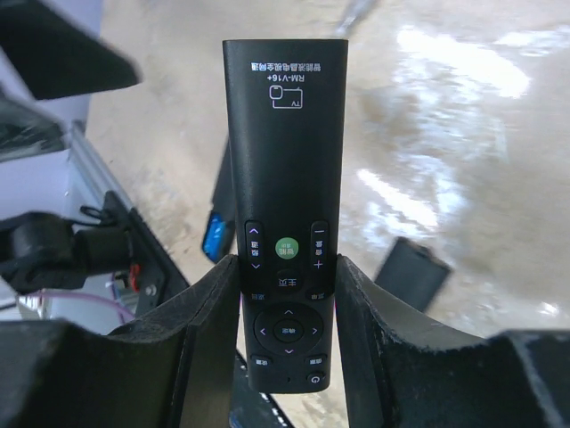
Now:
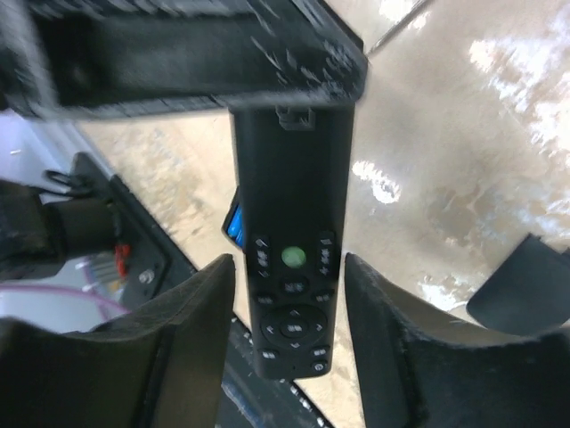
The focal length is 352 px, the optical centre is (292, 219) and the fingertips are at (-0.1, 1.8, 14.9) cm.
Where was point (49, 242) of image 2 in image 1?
[73, 256]
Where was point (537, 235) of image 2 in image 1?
[404, 238]
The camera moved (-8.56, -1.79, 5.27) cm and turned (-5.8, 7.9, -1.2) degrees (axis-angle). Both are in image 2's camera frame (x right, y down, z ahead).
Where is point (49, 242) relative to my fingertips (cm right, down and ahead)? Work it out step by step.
Same point in image 1: (73, 256)
Lens distortion: small
With the camera's turn undone = (73, 256) rotated by (5.8, -7.9, 1.2) degrees = (0, 217)
Shift in x = 0 - 49 = -49 px
Pixels from centre = 0 - 292 = -292 px
Depth = (focal length * move right - pixels from centre * move ahead) / shift = (352 * (-8.56) - (-292) * 5.27) / (-49) = (-3013.12 - (-1538.84)) / (-49) = -1474.28 / (-49) = 30.1 cm
Right of the camera ≈ -21.1 cm
Down from the camera ≈ 2.0 cm
Offset = (right, down, depth) - fingertips = (-21.1, 2.0, 30.1) - (-0.1, 1.8, 14.9) = (-21.0, 0.2, 15.2) cm
If I closed now, would that point be between the fingertips? no
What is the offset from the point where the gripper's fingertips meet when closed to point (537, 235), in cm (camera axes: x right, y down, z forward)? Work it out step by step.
Same point in image 1: (404, 238)
Lens distortion: small
With the camera's turn undone = (404, 238) rotated by (5.8, -7.9, 1.2) degrees = (352, 204)
Shift in x = 352 - 537 = -185 px
Pixels from centre = 352 - 292 = 60 px
Depth = (focal length * move right - pixels from centre * move ahead) / shift = (352 * (-8.56) - 60 * 5.27) / (-185) = (-3013.12 - 316.2) / (-185) = -3329.32 / (-185) = 18.0 cm
Right of the camera ≈ 12.8 cm
Down from the camera ≈ 0.9 cm
Offset = (right, down, depth) - fingertips = (12.8, 0.9, 18.0) - (-0.1, 1.8, 14.9) = (12.9, -0.9, 3.1) cm
If I closed now, would that point be between the fingertips? no
